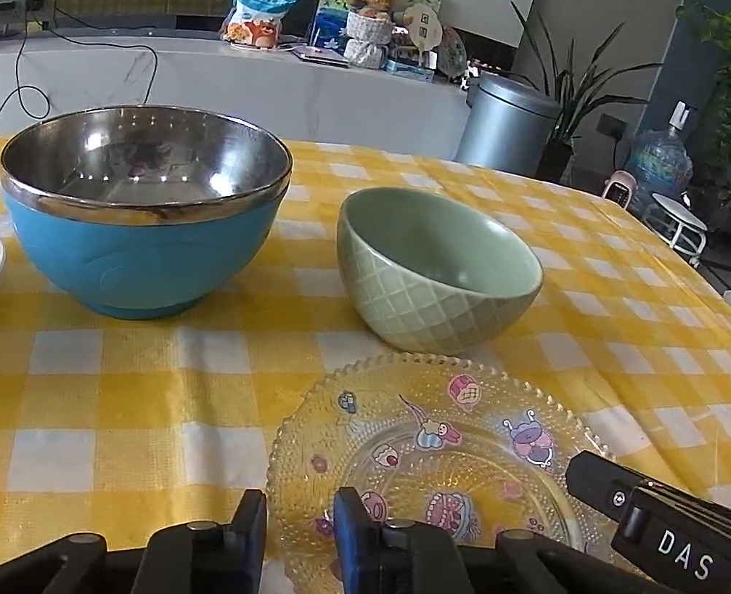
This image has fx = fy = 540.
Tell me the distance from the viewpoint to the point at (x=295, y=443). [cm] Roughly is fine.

18 cm.

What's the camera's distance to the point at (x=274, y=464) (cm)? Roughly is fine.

17 cm.

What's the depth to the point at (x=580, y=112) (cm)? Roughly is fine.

175 cm.

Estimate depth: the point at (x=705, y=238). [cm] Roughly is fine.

184 cm.

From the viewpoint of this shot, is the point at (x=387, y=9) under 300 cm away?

Yes.

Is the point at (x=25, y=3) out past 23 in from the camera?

Yes.

